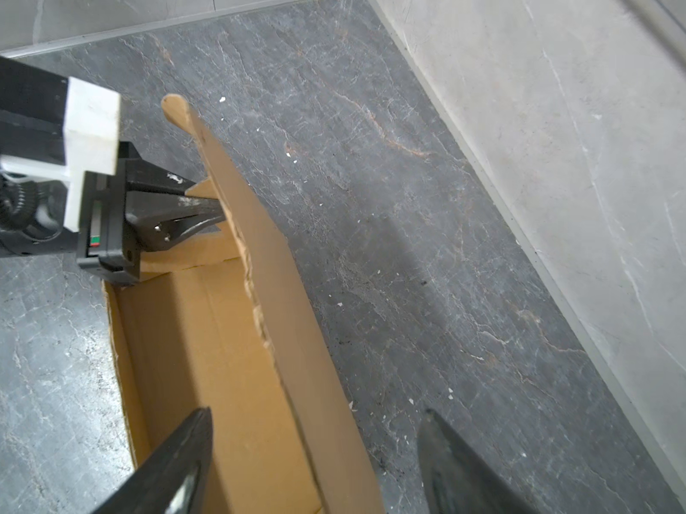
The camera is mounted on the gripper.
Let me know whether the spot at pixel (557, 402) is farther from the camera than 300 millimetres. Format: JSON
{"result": true}
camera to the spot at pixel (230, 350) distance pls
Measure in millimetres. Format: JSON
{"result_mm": 319}
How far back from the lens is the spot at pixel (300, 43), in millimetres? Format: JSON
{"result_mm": 486}
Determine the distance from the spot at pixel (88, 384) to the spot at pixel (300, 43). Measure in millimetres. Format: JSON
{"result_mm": 547}
